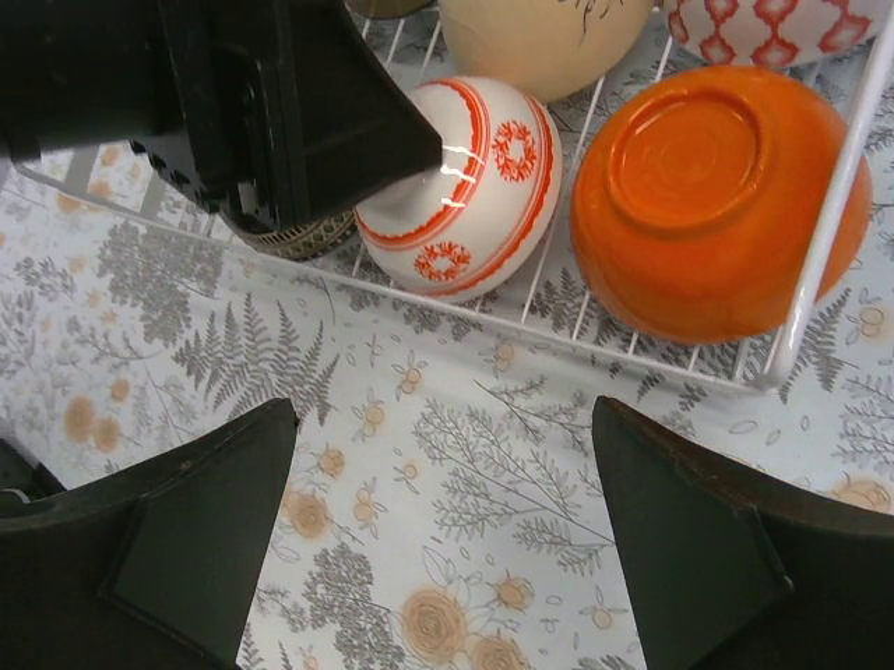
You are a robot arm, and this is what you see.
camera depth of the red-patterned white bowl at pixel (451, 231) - 23.8 cm
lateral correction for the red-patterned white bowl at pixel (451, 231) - 0.3 cm right
